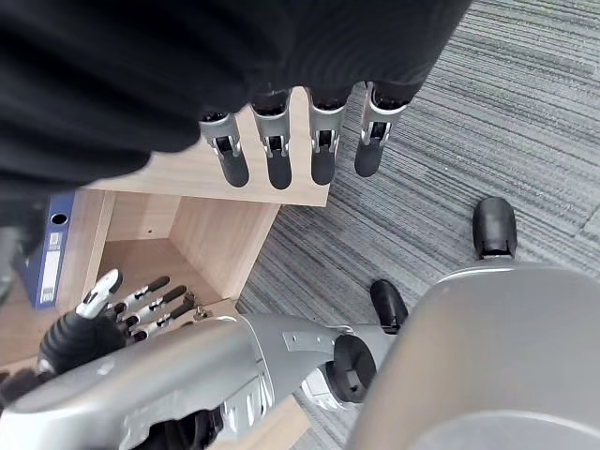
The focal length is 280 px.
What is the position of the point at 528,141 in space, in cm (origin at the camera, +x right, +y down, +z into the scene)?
(42.7, -17.1, 50.7)

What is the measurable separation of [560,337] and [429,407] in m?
0.072

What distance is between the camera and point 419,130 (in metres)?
0.608

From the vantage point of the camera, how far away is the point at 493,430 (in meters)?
0.104

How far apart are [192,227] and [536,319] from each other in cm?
96.4

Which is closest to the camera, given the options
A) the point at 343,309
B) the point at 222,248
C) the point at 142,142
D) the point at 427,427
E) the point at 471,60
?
the point at 142,142

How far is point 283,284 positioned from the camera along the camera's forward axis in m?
0.858

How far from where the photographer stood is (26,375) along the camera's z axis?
211 millimetres

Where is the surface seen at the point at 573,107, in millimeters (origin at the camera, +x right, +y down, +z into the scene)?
(475, -217, 466)

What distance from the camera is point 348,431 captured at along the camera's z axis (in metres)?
0.766

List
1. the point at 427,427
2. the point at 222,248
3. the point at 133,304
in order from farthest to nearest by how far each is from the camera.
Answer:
the point at 222,248, the point at 133,304, the point at 427,427

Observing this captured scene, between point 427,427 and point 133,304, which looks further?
point 133,304

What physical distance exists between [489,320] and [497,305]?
0.053ft

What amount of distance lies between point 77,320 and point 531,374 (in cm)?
29.1

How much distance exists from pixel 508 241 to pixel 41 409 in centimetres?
64.0

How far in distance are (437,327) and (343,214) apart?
59.1 centimetres

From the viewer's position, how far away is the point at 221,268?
3.022ft

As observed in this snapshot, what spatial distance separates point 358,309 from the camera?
2.373 feet

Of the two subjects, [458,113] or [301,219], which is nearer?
[458,113]

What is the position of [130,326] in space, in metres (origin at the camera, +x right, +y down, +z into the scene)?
(-0.162, 0.092, 0.287)

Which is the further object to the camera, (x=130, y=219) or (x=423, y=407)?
(x=130, y=219)

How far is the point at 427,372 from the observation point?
127 mm

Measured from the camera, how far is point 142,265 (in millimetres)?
885
